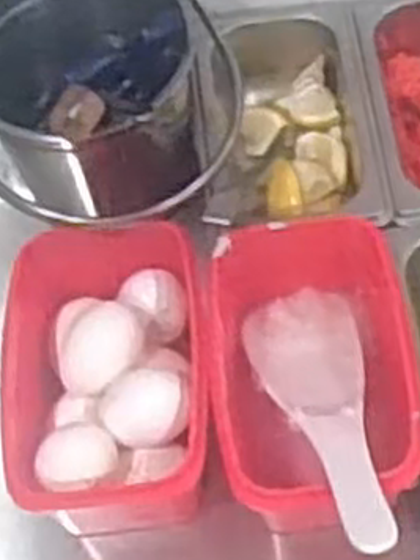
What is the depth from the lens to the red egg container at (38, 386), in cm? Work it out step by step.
Opposite edges: (104, 230), (104, 533)
True size across the line of sight ≈ 16.9 cm
Apparent size = 533 − 230 = 303 px
Focal length ≈ 1180 px
Distance = focal length × true size ÷ apparent size = 1180 × 16.9 ÷ 303 = 65.8 cm
